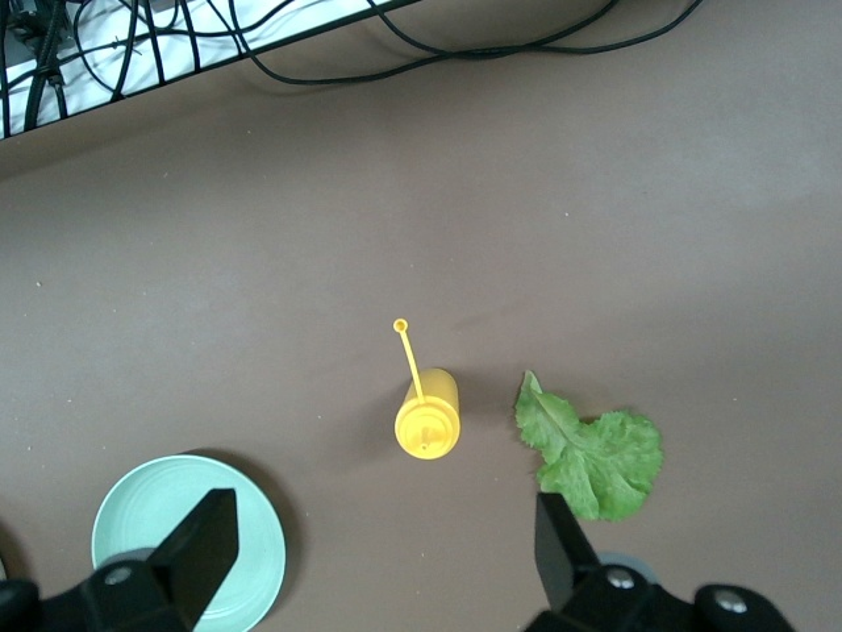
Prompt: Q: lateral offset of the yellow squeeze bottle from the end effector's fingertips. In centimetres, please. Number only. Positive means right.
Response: 1.5

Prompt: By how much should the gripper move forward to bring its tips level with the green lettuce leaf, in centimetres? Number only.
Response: 31.7

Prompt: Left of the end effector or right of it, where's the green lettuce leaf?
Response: right

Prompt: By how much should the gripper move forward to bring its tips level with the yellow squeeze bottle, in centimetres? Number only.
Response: 19.3

